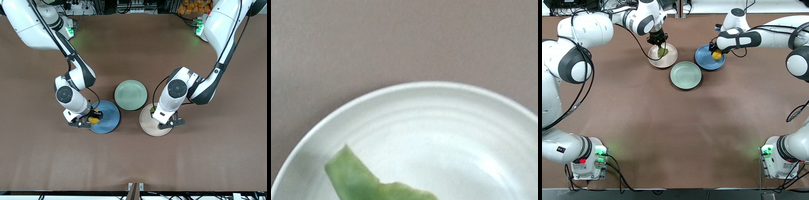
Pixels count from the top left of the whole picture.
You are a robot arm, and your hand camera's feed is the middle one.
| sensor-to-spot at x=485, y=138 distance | 0.236 meters |
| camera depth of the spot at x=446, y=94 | 0.229 meters |
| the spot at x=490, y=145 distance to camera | 0.237 meters |
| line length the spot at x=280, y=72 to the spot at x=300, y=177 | 0.066 meters |
